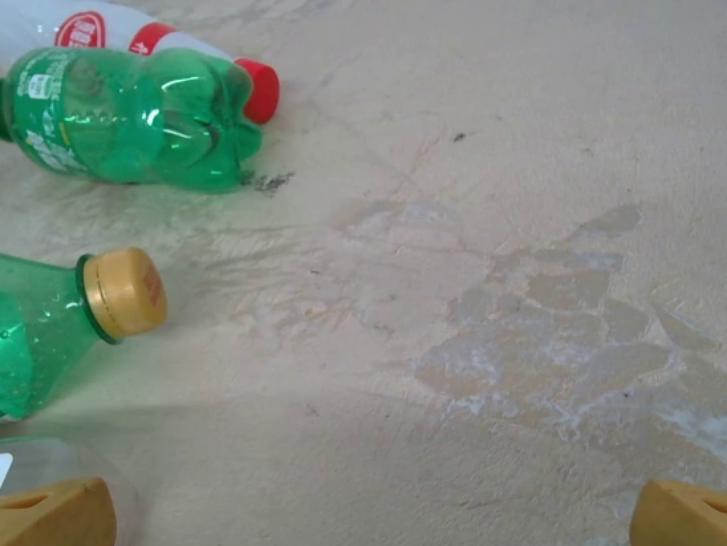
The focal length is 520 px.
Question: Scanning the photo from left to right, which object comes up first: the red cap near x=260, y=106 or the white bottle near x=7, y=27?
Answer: The white bottle

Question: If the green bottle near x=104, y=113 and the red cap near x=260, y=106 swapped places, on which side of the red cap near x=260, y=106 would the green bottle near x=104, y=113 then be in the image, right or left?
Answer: Right

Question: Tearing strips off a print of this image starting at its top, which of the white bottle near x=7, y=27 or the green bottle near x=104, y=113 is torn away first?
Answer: The white bottle

